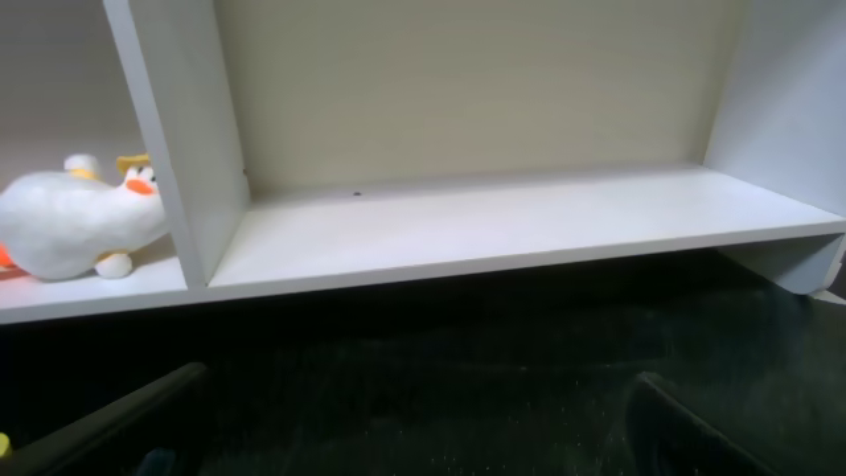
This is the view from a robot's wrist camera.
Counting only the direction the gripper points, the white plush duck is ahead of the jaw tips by 7 inches.
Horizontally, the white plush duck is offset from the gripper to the left.
